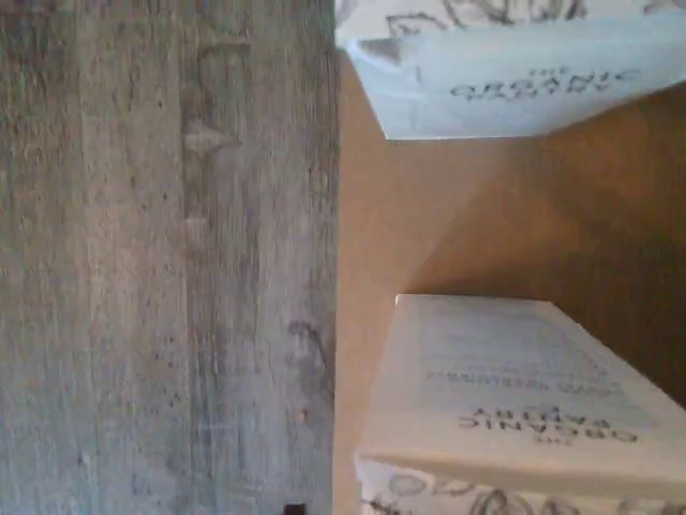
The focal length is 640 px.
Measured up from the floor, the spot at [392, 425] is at 0.241 meters.
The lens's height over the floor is 0.350 meters.
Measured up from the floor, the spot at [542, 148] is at 0.075 meters.
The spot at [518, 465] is 0.256 meters above the floor.
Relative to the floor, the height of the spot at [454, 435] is 0.245 meters.
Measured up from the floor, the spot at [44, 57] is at 0.000 meters.
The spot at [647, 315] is 0.078 meters above the floor.
